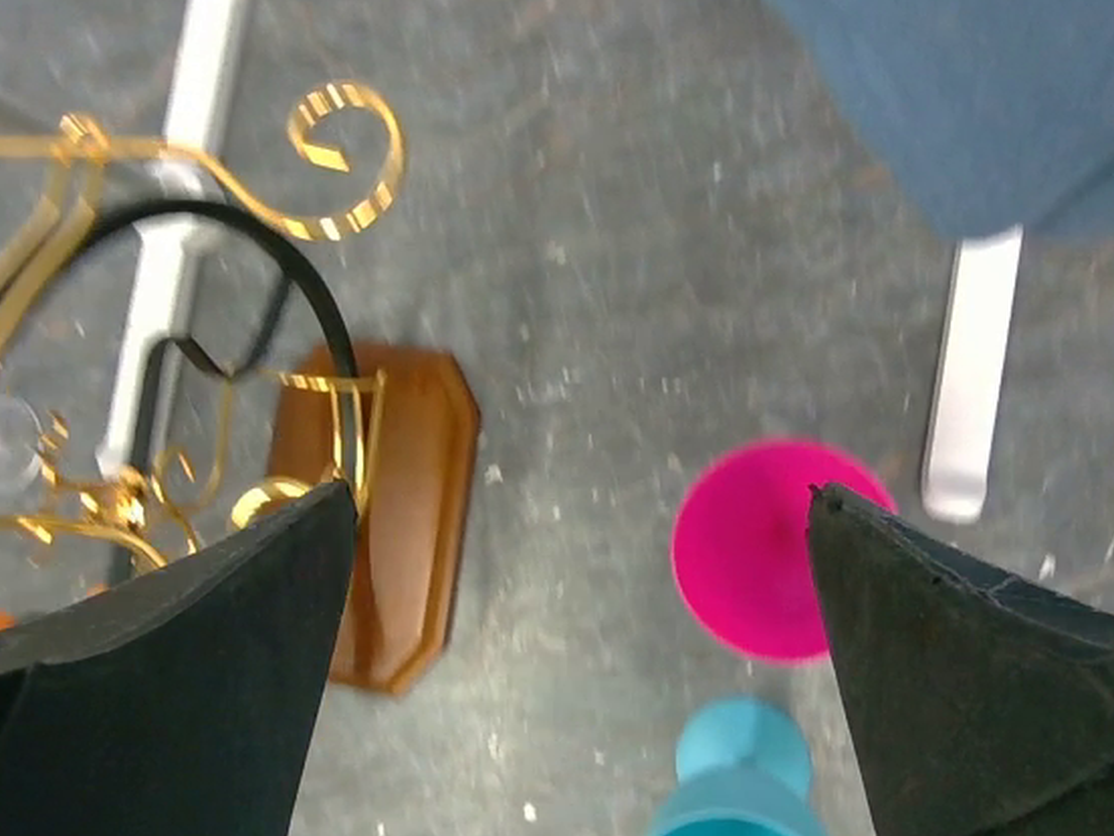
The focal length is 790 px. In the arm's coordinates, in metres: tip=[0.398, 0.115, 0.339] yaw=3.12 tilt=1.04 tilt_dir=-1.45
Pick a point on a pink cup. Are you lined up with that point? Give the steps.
Pink cup: pixel (741, 564)
Spot straight below the gripper: (672, 520)
Offset right in the picture ≈ 0.025 m
Offset up in the picture ≈ -0.016 m
Picture right, in the arm's axes = (cos(yaw), sin(yaw)) = (cos(3.12), sin(3.12)) = (-1.000, 0.022)
Picture up, in the arm's axes = (-sin(yaw), cos(yaw)) = (-0.022, -1.000)
Move = offset right × picture right + offset up × picture up = 0.025 × (-1.000, 0.022) + (-0.016) × (-0.022, -1.000) = (-0.025, 0.017) m
New position = tip + move = (0.398, 0.115) + (-0.025, 0.017) = (0.373, 0.132) m
Distance to move = √((-0.025)² + 0.017²) = 0.030 m
Lined up (within 0.02 m)? 0.030 ≥ 0.02, so no
